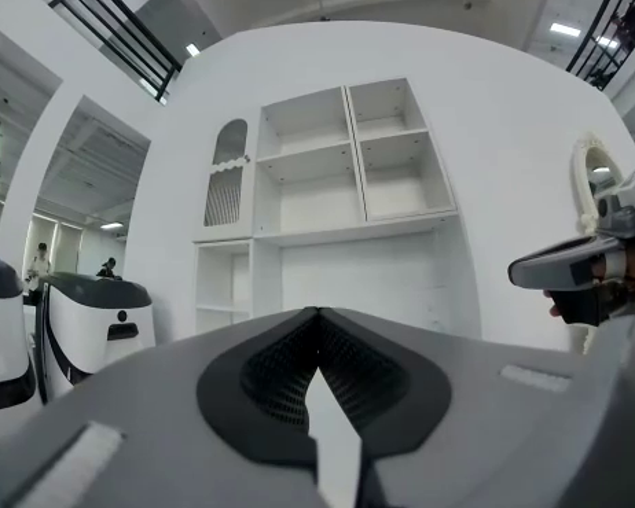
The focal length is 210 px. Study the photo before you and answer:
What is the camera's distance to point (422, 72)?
0.826 metres

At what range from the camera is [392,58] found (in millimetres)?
881

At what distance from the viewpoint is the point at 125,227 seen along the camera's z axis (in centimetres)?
375.5

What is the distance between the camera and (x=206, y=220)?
77.5cm

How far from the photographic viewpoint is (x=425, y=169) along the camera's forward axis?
72.5 centimetres

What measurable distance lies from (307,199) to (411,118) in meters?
0.603

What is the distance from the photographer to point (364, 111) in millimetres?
834

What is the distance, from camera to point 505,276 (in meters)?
0.688

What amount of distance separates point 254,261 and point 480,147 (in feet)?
3.650

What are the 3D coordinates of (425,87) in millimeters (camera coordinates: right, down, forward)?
(603, -881, 818)

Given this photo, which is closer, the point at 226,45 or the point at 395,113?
the point at 395,113

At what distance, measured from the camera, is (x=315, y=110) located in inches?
32.77

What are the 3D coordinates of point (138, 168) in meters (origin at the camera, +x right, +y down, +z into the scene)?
(-2.361, -1.009, 2.035)

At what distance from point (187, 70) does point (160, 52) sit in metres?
0.505

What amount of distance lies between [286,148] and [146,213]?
1.187 meters

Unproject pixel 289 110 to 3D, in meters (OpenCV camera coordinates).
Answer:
(-0.136, -0.672, 0.821)

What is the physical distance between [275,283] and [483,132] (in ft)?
3.981

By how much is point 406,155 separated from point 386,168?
0.113 m

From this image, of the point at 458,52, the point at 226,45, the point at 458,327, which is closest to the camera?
the point at 458,327

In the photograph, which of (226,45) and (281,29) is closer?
(281,29)

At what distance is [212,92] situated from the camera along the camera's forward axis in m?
1.258

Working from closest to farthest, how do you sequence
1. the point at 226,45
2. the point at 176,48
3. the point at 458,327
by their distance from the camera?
the point at 458,327
the point at 226,45
the point at 176,48
